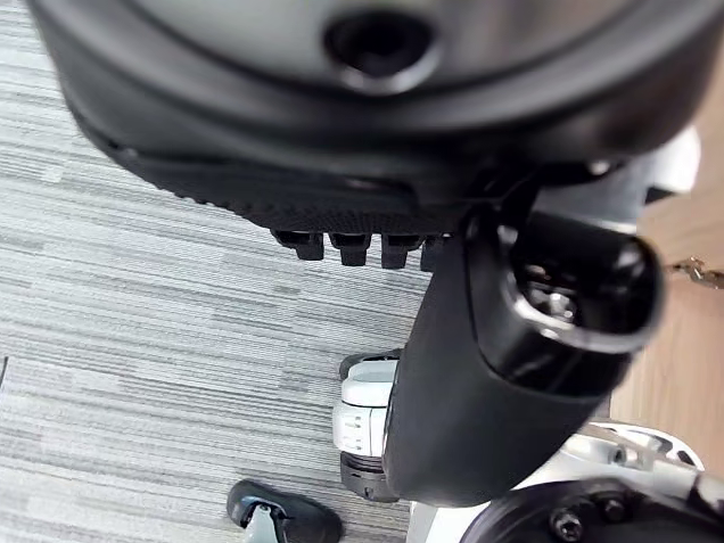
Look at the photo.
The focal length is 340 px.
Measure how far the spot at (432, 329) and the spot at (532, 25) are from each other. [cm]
5.6 cm.
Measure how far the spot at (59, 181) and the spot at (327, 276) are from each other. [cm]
52.7 cm.
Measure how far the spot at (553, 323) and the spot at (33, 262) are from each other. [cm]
85.0 cm.
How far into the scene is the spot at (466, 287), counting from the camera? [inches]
2.4 in.
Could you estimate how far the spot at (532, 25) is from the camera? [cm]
3.8 cm.
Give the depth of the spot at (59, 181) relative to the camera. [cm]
66.3 cm.
